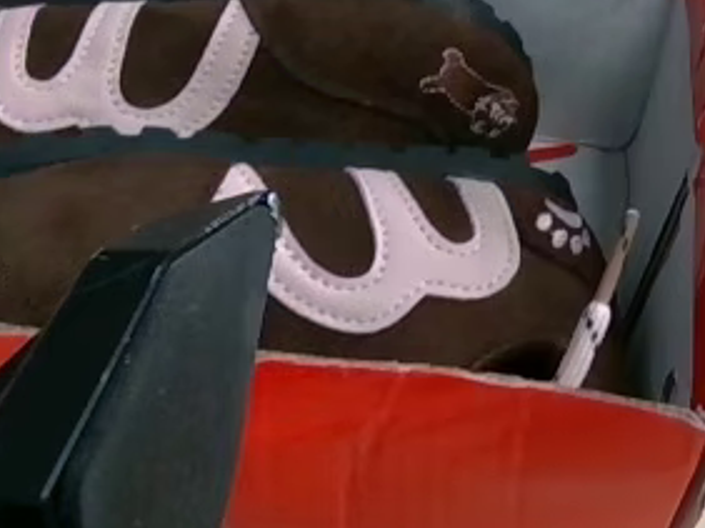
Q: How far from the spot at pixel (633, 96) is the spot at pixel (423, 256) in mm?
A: About 103 mm
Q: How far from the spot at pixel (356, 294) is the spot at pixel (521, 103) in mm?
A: About 74 mm
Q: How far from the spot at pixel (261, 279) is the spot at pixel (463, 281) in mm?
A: About 91 mm
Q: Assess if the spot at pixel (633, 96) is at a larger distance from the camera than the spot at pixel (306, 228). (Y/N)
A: Y
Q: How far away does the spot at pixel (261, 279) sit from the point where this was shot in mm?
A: About 105 mm
